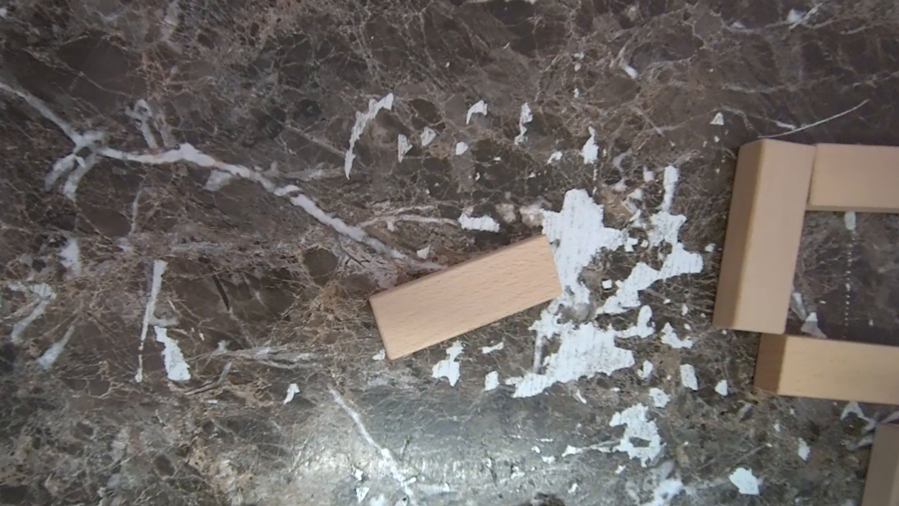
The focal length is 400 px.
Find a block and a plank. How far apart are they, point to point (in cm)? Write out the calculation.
Block: at (505, 281), depth ≈ 19.1 cm
Plank: at (806, 366), depth ≈ 21.0 cm
Difference in the image plane ≈ 16.7 cm
Depth difference = 21.0 - 19.1 = 1.9 cm
Distance = √(difference in the image plane² + depth difference²) = √(16.7² + 1.9²) = 16.8 cm
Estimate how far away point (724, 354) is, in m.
0.221
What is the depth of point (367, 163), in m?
0.195
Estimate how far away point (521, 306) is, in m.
0.193
